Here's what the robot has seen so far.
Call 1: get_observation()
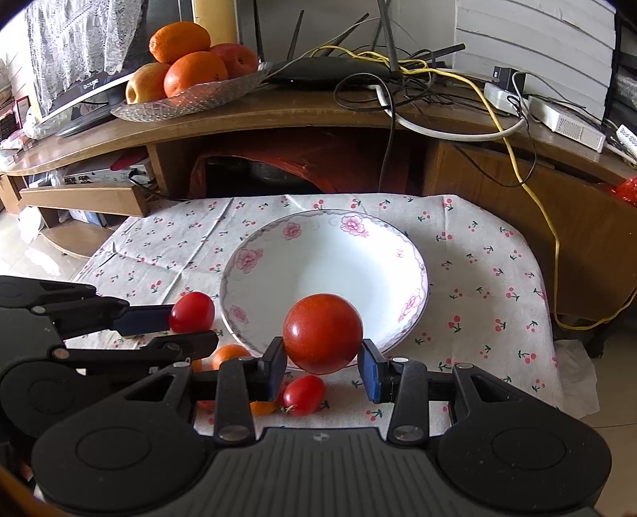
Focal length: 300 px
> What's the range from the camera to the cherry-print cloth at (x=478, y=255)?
Around 29.4 centimeters.
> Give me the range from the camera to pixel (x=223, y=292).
Around 25.0 centimeters.
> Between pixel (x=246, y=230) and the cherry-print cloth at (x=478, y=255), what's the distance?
Around 27.6 centimeters.
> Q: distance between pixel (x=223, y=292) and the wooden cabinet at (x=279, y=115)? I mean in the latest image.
Around 20.7 centimeters.
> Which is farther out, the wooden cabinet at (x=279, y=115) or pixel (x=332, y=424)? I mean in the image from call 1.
The wooden cabinet at (x=279, y=115).
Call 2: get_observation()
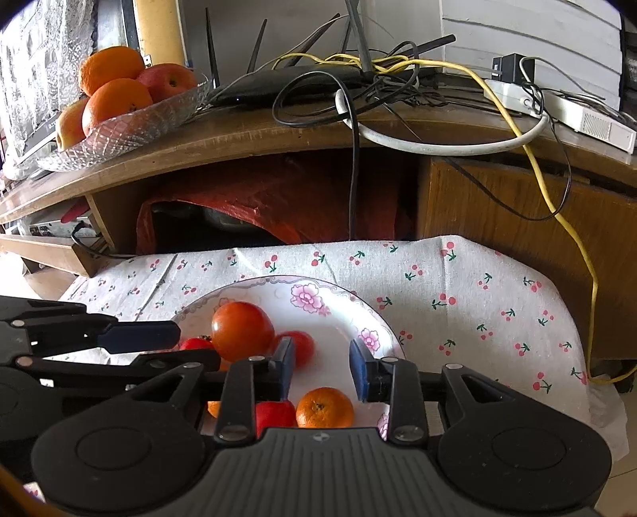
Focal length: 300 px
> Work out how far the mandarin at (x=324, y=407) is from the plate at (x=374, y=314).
Around 6.8 centimeters.
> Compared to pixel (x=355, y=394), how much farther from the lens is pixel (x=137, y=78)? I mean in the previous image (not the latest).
Around 6.5 centimeters.
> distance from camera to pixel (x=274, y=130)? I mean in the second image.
Around 20.7 centimeters.
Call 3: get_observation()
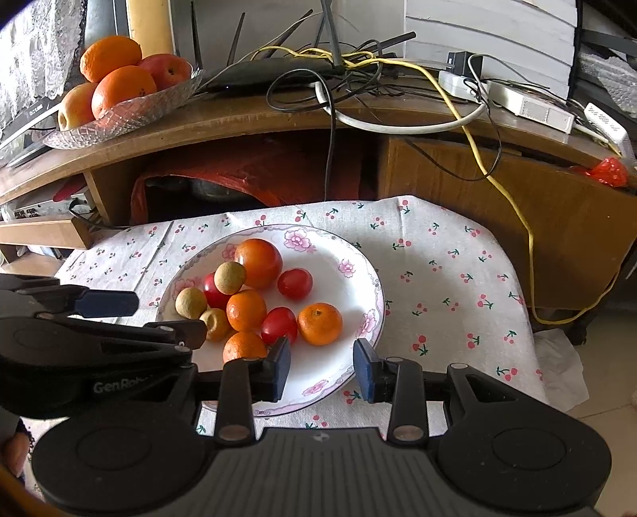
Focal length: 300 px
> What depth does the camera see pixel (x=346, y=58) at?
Around 36.0 centimeters.
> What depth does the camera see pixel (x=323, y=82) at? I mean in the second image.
Around 26.2 centimeters.
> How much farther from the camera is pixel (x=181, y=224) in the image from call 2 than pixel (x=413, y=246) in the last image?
9.0 centimeters.
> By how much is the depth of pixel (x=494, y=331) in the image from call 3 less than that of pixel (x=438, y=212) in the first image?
10.0 centimeters.
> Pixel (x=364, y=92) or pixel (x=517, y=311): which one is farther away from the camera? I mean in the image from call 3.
Pixel (x=364, y=92).
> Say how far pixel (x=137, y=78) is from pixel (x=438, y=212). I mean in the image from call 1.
Around 43.7 centimeters.
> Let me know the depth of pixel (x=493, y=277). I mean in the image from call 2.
Around 20.7 centimeters.
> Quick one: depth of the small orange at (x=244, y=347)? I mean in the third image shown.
Around 19.5 centimeters.
